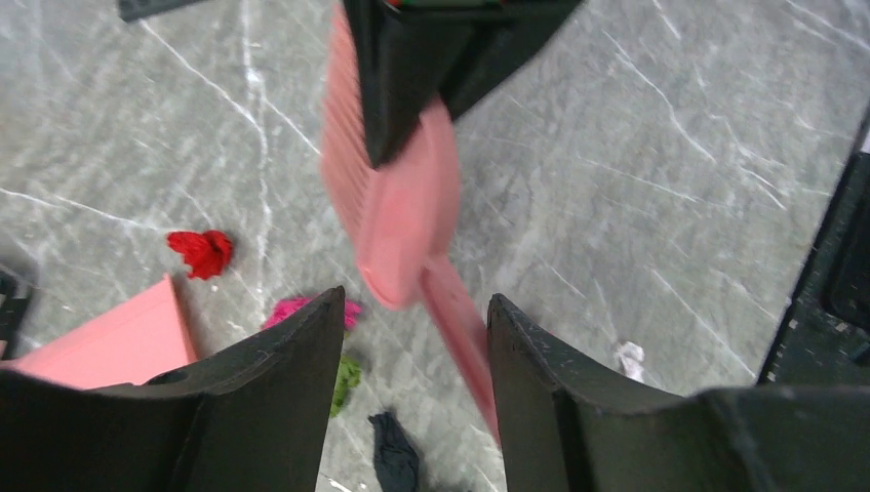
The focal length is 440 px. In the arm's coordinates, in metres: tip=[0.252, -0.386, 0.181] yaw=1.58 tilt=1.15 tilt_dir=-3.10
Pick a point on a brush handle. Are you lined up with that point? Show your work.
Brush handle: pixel (448, 302)
Going straight down, the gripper lands at: (421, 307)
Offset right in the image ≈ 0.011 m
Offset up in the image ≈ 0.000 m
Image right, in the arm's axes = (cos(yaw), sin(yaw)) = (cos(1.58), sin(1.58)) = (-0.009, 1.000)
Image up, in the arm's axes = (-sin(yaw), cos(yaw)) = (-1.000, -0.009)
Move = offset right × image right + offset up × image up = 0.011 × (-0.009, 1.000) + 0.000 × (-1.000, -0.009) = (0.000, 0.011) m
New position = tip + move = (0.252, -0.386) + (0.000, 0.011) = (0.252, -0.375) m
Distance to move = √(0.000² + 0.011²) = 0.011 m
Lined up (within 0.02 m)? 0.011 < 0.02, so yes
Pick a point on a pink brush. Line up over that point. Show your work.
Pink brush: pixel (397, 202)
Going straight down, the gripper lands at: (421, 307)
Offset right in the image ≈ -0.009 m
Offset up in the image ≈ 0.040 m
Image right, in the arm's axes = (cos(yaw), sin(yaw)) = (cos(1.58), sin(1.58)) = (-0.009, 1.000)
Image up, in the arm's axes = (-sin(yaw), cos(yaw)) = (-1.000, -0.009)
Move = offset right × image right + offset up × image up = -0.009 × (-0.009, 1.000) + 0.040 × (-1.000, -0.009) = (-0.040, -0.009) m
New position = tip + move = (0.252, -0.386) + (-0.040, -0.009) = (0.212, -0.395) m
Distance to move = √((-0.040)² + (-0.009)²) = 0.041 m
Lined up before moving (within 0.02 m)? 0.041 ≥ 0.02, so no
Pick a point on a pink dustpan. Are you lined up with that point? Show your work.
Pink dustpan: pixel (131, 343)
Going straight down, the gripper lands at: (421, 307)
Offset right in the image ≈ -0.233 m
Offset up in the image ≈ -0.007 m
Image right, in the arm's axes = (cos(yaw), sin(yaw)) = (cos(1.58), sin(1.58)) = (-0.009, 1.000)
Image up, in the arm's axes = (-sin(yaw), cos(yaw)) = (-1.000, -0.009)
Move = offset right × image right + offset up × image up = -0.233 × (-0.009, 1.000) + (-0.007) × (-1.000, -0.009) = (0.009, -0.233) m
New position = tip + move = (0.252, -0.386) + (0.009, -0.233) = (0.261, -0.619) m
Distance to move = √(0.009² + (-0.233)²) = 0.233 m
Lined up (within 0.02 m)? 0.233 ≥ 0.02, so no
